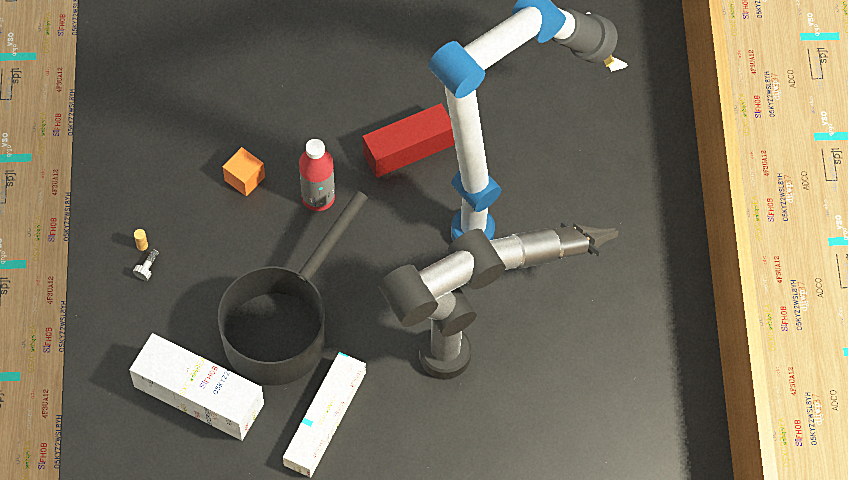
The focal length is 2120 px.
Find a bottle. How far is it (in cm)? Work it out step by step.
Location: (317, 176)
Endpoints: (300, 175), (333, 174)
Size in pixels = √((333 − 300)² + (175 − 174)²) = 33 px
True size ≈ 5.4 cm
Depth = focal length × true size / size in pixels = 2120 × 5.4 / 33 = 346.9 cm
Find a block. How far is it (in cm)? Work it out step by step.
Location: (244, 171)
Endpoints: (231, 185), (256, 158)
Size in pixels = √((256 − 231)² + (185 − 158)²) = 37 px
True size ≈ 6.3 cm
Depth = focal length × true size / size in pixels = 2120 × 6.3 / 37 = 361.0 cm
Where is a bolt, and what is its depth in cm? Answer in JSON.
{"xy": [143, 269], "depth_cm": 347.3}
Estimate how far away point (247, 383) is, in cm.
333.7
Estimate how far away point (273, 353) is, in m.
3.436
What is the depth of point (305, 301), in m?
3.470
